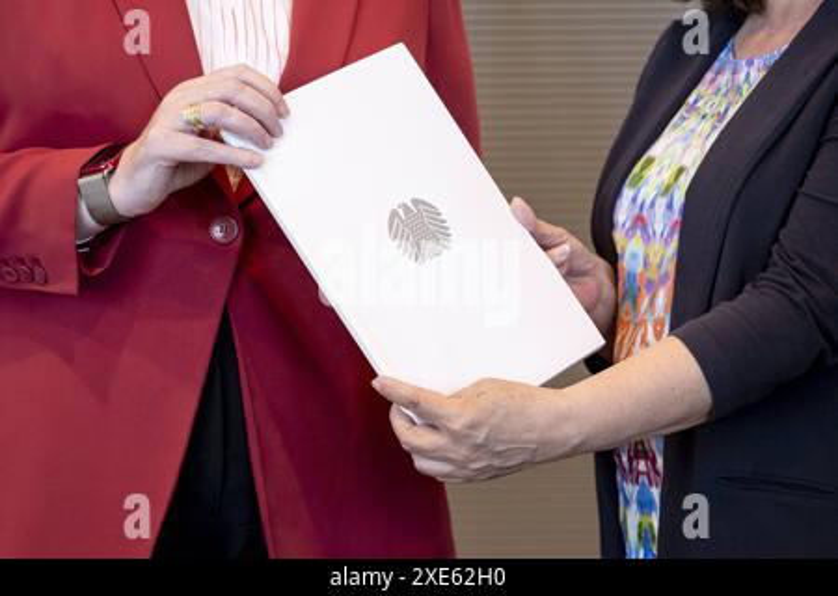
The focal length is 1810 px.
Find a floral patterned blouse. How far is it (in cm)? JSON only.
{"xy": [658, 261], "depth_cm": 164.6}
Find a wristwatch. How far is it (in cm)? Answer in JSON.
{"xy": [99, 187], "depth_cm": 152.0}
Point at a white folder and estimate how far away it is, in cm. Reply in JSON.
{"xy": [416, 235], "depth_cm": 151.2}
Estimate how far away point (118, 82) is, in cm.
154.0
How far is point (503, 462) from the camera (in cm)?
151.4
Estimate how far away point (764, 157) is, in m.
1.535
